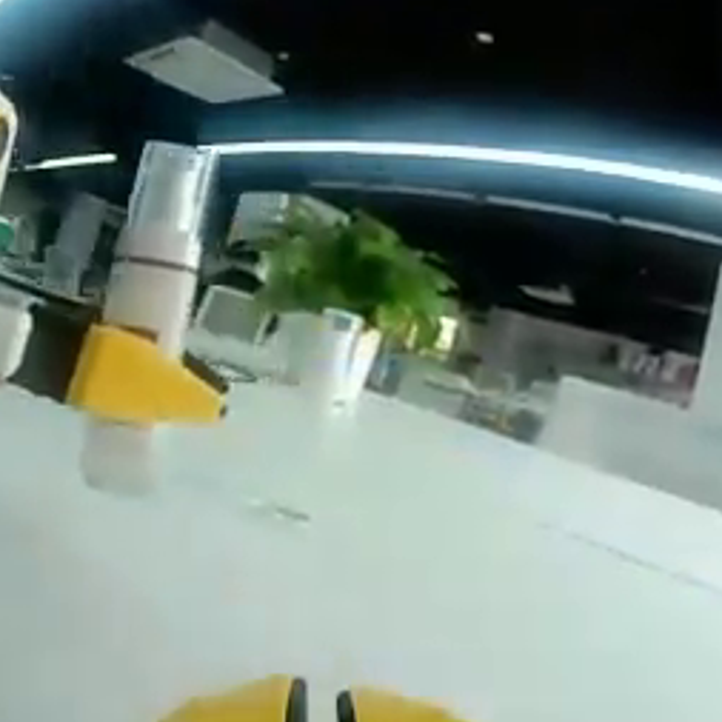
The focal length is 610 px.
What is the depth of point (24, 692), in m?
0.13
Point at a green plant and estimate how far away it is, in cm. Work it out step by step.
Pixel: (352, 263)
Opposite edges: (347, 309), (373, 218)
Size in the image = sqrt((373 - 347)^2 + (309 - 218)^2) = 95 px
Real size: about 15.2 cm
Depth = focal length * real size / size in the image = 610 * 15.2 / 95 = 97.6 cm
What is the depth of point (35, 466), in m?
0.31
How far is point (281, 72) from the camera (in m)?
3.61
